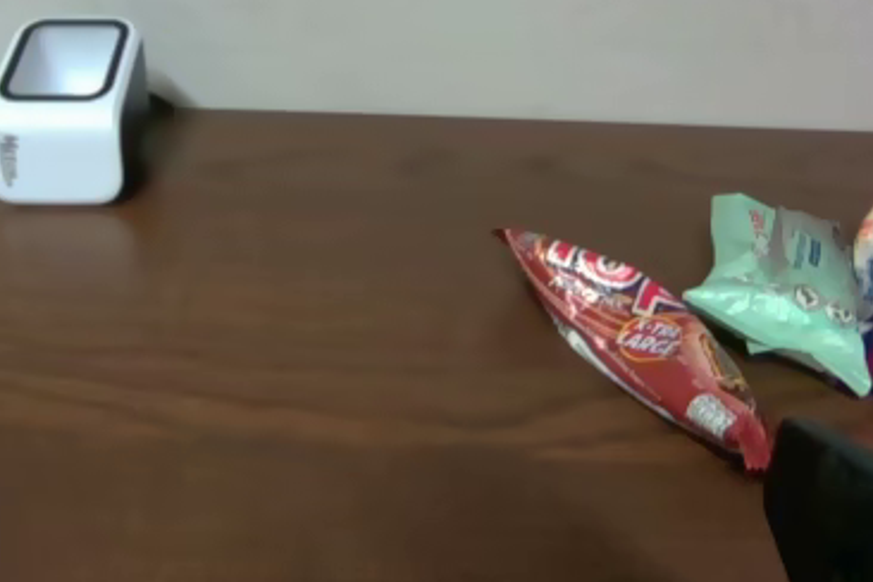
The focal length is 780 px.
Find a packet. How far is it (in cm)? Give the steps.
Location: (630, 327)
Edge pixels: (611, 375), (671, 296)
Apparent size = sqrt((671 - 611)**2 + (375 - 296)**2) = 99 px
Real size ~ 4.5 cm
Distance from the camera = focal length * real size / apparent size = 780 * 4.5 / 99 = 35.5 cm
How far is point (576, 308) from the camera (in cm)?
36.9
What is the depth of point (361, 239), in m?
0.456
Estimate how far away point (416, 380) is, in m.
0.354
